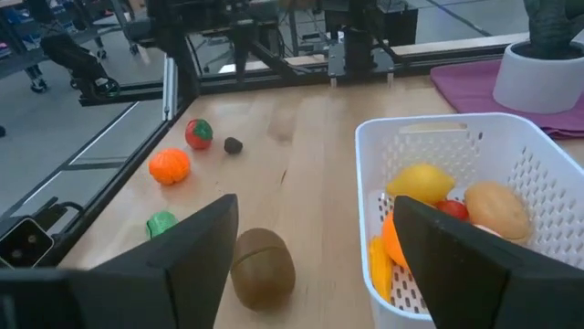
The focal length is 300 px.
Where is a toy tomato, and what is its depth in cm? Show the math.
Position in the image: (199, 132)
Opposite edges: (198, 119), (198, 149)
Size in pixels = 149 - 119 = 30 px
Physical size ≈ 4.5 cm
Depth = focal length * physical size / size in pixels = 300 * 4.5 / 30 = 45.0 cm
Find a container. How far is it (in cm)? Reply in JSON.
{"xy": [489, 146], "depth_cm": 28.3}
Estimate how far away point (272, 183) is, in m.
0.37
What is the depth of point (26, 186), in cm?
185.5
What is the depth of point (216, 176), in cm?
39.8
